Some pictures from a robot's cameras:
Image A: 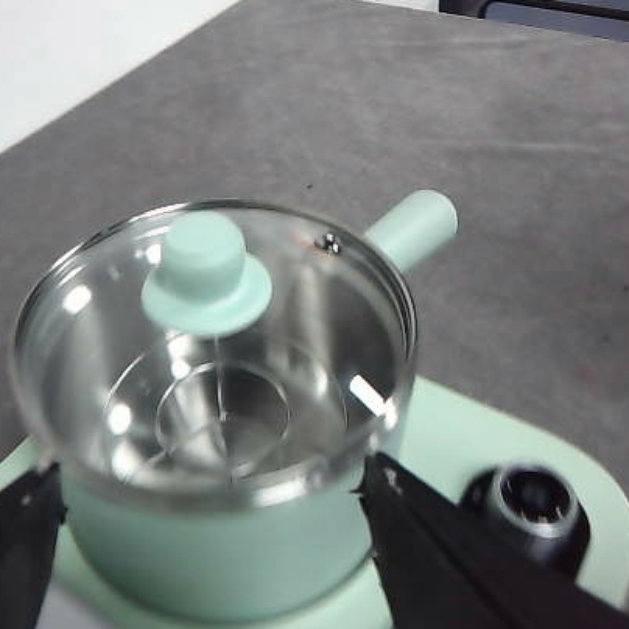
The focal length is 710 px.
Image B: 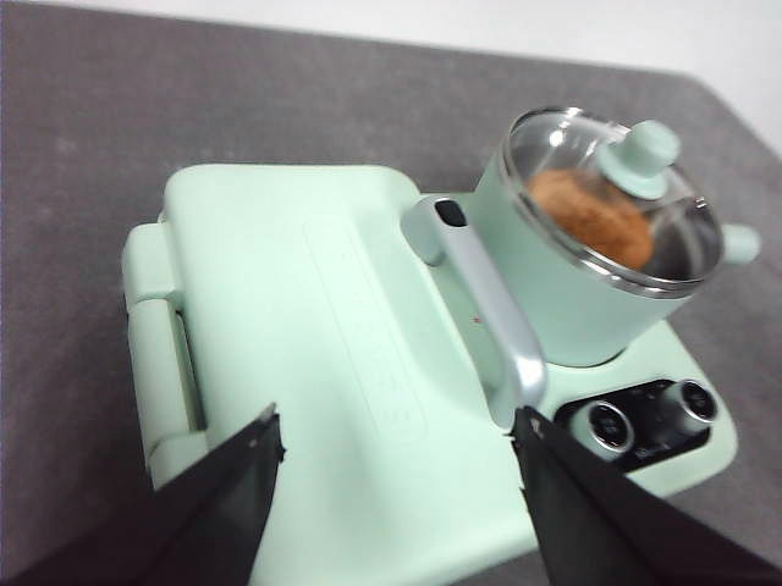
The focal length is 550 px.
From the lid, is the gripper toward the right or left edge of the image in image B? Left.
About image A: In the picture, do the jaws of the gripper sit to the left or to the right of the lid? Right.
